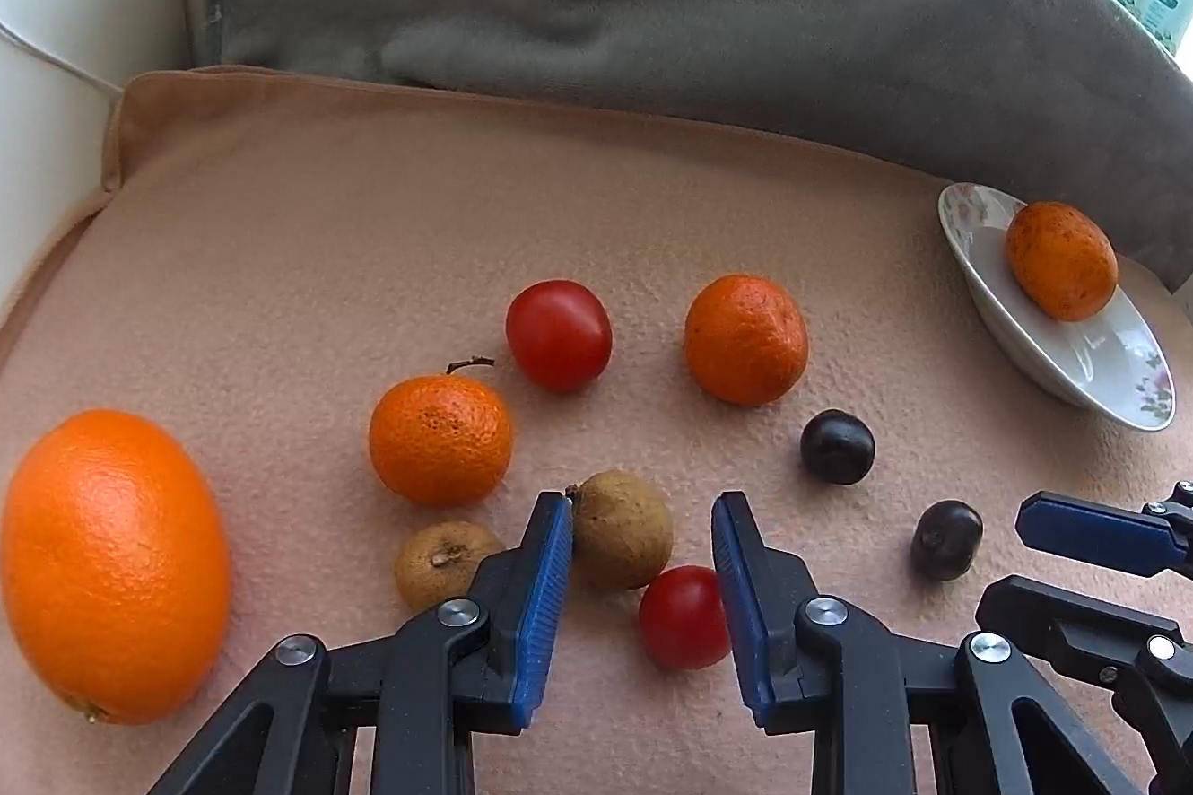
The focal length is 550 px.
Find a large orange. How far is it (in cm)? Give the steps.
Position in the image: (744, 334)
Opposite edges: (745, 275), (745, 406)
Size in the image = 406 - 275 = 131 px
Actual size ≈ 4.0 cm
Depth = focal length · actual size / size in the image = 550 · 4.0 / 131 = 16.8 cm
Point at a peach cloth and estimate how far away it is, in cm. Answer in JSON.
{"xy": [301, 245], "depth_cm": 17.7}
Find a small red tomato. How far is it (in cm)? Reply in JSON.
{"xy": [680, 614], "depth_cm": 11.1}
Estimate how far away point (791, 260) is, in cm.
22.7
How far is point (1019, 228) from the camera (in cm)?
24.1
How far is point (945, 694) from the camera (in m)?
0.061
